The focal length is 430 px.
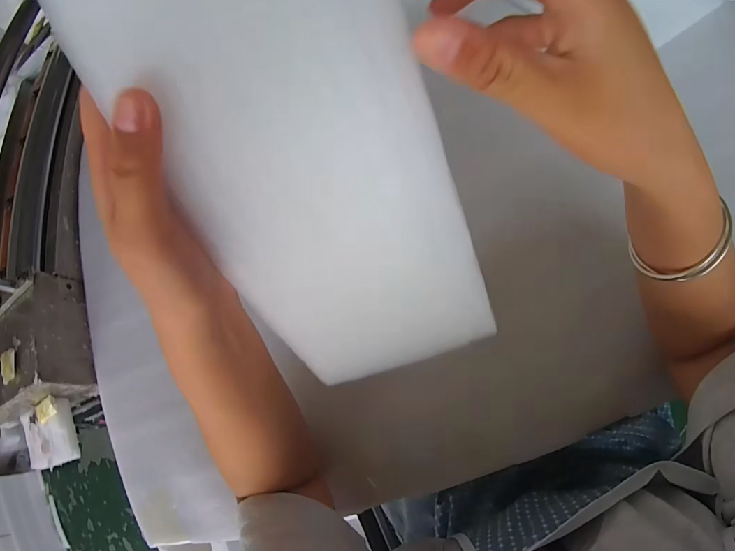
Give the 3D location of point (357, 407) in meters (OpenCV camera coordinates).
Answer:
(-0.010, 0.102, 0.327)

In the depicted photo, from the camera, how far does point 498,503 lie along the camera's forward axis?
35.9 cm

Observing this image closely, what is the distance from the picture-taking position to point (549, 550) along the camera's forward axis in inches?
8.33

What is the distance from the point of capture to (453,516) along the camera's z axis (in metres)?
0.39

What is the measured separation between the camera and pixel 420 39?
0.362 feet

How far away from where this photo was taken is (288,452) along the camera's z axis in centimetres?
28.3

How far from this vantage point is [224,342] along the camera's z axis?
20.3 cm

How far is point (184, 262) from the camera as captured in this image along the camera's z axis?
154 mm

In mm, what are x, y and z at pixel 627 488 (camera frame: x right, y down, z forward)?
(153, 132, 203)

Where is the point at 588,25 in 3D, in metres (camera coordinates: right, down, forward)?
(0.062, -0.078, 0.102)

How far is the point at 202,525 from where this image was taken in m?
0.39

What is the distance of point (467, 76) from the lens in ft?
0.37
